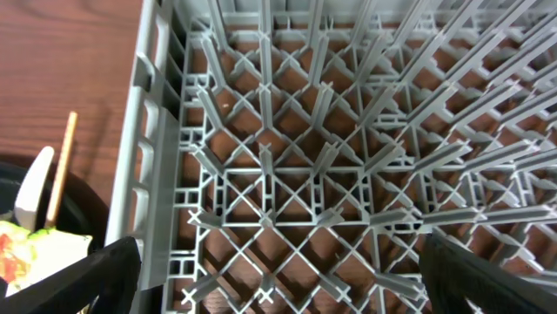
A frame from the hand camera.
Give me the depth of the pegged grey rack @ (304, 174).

299mm

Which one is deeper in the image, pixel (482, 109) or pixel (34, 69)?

pixel (34, 69)

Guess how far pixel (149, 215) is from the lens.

239mm

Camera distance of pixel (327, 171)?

298mm

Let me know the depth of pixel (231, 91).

322mm

